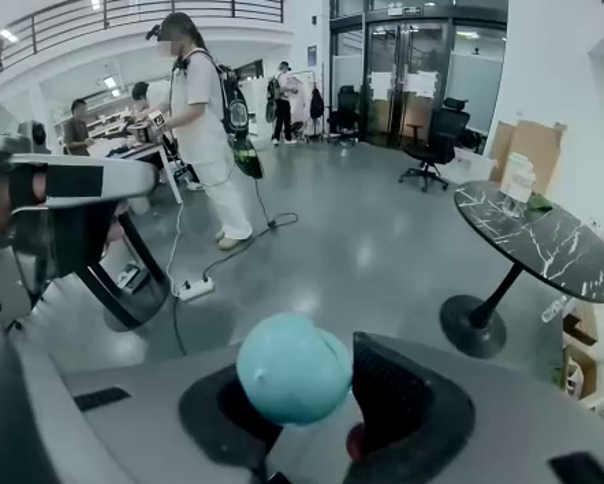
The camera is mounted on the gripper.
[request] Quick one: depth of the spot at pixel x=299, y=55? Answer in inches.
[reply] approximately 129.7 inches
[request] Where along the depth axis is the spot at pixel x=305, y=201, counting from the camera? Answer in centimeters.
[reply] approximately 213.4 centimeters
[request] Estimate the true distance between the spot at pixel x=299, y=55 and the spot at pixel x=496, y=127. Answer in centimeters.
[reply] approximately 386.1 centimeters
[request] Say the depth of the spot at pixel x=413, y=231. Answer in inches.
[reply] approximately 63.9 inches
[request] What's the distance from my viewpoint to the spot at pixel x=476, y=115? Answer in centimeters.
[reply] approximately 221.3 centimeters
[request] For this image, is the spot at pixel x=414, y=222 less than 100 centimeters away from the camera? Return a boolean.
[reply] false
